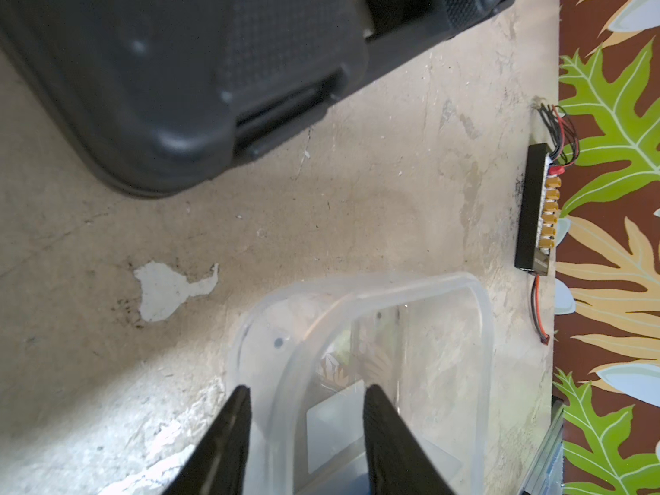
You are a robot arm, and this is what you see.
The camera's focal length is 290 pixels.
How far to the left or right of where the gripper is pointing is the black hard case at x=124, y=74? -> left: 1.2 in
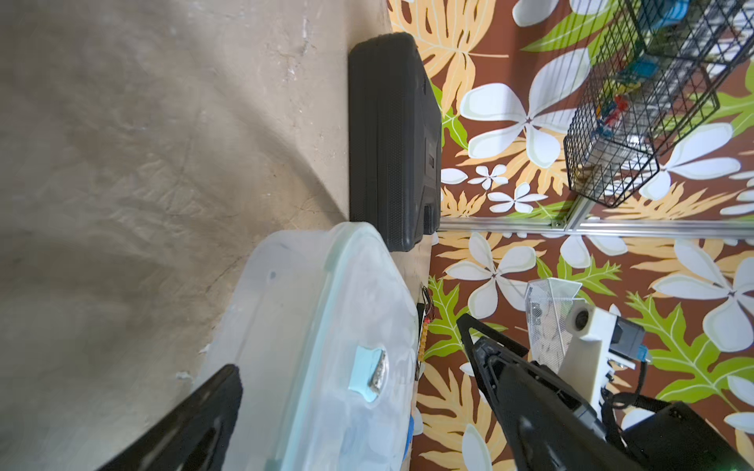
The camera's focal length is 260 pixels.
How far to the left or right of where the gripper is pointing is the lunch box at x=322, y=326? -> left: 0.8 in
